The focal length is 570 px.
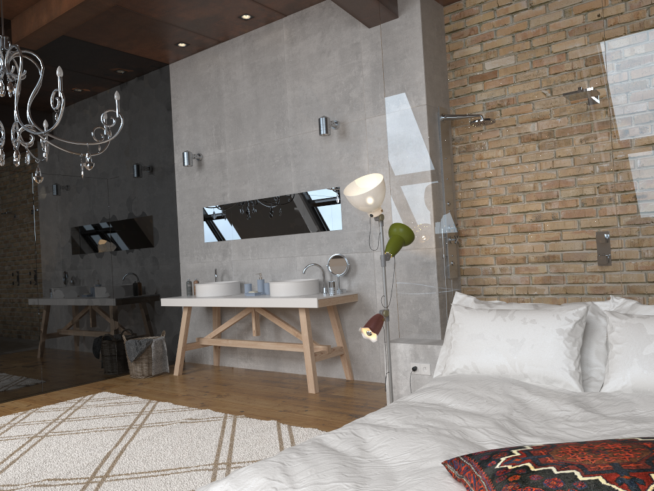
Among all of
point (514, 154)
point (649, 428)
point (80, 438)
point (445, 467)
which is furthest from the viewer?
point (80, 438)

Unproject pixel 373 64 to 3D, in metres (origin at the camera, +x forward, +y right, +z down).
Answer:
(4.75, 0.39, -1.52)

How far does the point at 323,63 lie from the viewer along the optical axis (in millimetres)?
5069

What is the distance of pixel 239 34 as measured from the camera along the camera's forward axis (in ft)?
18.7

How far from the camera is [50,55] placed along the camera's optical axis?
17.5 ft

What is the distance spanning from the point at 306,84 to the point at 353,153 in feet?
2.81

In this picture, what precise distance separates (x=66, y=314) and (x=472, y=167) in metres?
3.96

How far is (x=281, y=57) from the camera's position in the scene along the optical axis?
17.7 ft

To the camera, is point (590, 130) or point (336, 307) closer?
point (590, 130)

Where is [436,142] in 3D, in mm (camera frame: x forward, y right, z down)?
(3715, 718, -677)

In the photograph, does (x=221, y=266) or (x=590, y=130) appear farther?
(x=221, y=266)

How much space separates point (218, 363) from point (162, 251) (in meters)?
1.37

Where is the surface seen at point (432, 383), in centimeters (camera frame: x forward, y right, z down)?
(292, 54, 71)

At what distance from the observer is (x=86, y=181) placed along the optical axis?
18.2 feet

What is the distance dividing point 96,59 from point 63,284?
2.27 meters

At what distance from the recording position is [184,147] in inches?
248

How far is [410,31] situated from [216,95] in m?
2.74

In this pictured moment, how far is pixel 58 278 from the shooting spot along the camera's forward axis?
528cm

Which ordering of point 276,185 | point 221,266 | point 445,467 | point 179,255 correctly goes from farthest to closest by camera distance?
1. point 179,255
2. point 221,266
3. point 276,185
4. point 445,467

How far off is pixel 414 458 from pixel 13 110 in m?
4.81

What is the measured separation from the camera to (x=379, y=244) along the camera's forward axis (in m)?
4.75

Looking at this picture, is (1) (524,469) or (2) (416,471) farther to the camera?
(2) (416,471)

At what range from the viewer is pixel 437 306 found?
373cm
